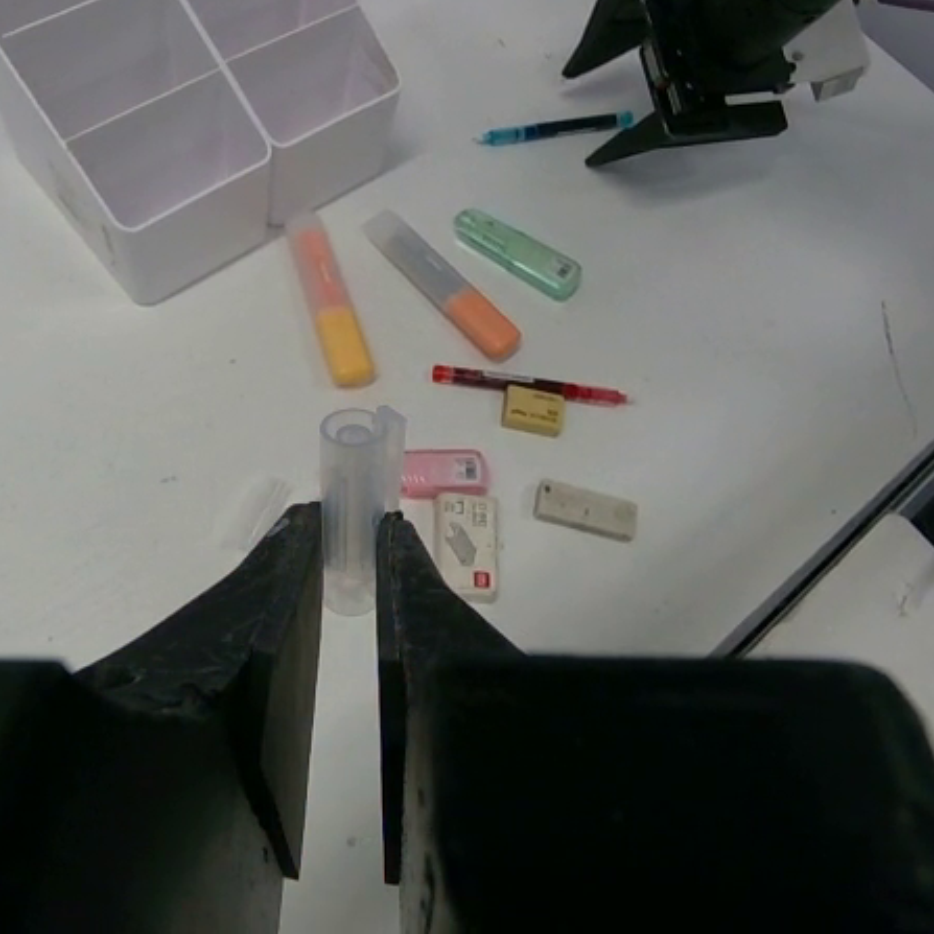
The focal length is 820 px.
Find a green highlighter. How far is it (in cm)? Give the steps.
Location: (481, 232)
Edges: (456, 220), (577, 287)
Size in the image = √((577 - 456)² + (287 - 220)²) = 138 px
Physical size ≈ 8.5 cm
Distance from the camera = focal length × physical size / size in the image = 820 × 8.5 / 138 = 50.5 cm
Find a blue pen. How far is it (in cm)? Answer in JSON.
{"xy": [515, 134], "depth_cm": 55.5}
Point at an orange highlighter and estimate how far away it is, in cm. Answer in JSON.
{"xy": [496, 337], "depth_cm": 46.8}
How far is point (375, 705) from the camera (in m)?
0.39
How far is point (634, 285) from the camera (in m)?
0.52
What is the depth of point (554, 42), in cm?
60.3
